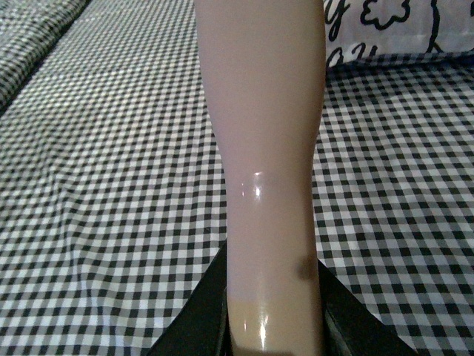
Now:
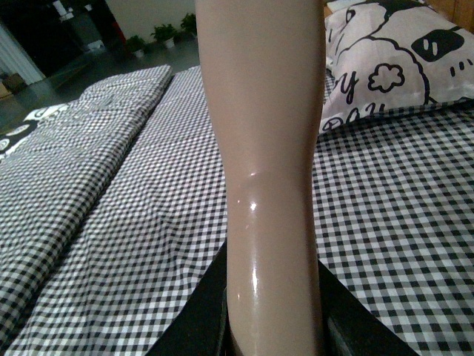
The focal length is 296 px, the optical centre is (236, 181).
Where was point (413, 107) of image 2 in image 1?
[410, 56]
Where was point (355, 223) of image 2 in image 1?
[329, 211]
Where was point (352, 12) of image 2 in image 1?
out of view
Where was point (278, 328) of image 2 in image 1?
moved
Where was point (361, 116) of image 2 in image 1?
[346, 60]
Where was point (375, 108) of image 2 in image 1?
[365, 51]
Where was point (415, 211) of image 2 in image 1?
[406, 199]
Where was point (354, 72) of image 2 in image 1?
out of view
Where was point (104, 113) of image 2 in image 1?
out of view
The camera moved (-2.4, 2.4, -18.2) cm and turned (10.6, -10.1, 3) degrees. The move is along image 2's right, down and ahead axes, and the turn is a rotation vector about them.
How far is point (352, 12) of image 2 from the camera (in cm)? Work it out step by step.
In image 1: out of view, so can't triangulate
Estimated depth ≈ 77.9 cm
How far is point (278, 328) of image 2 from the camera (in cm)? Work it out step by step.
In image 1: it moved, so can't triangulate
Estimated depth ≈ 6.5 cm
